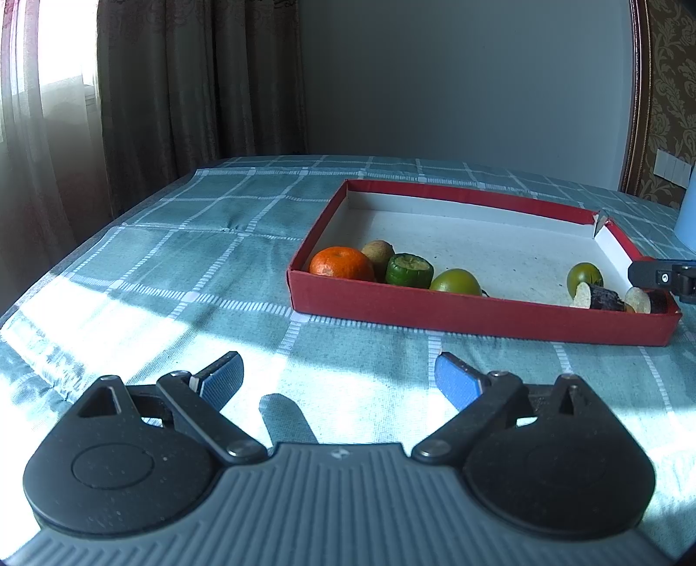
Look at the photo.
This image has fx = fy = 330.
> Distance of the red box at <520, 246> relative to the orange at <332, 262> in centimetres?
20.1
> The orange at <332, 262> or the red box at <520, 246>, which one's closer?
orange
> How long is the orange at <332, 262> in actual size in centimetres?
4.0
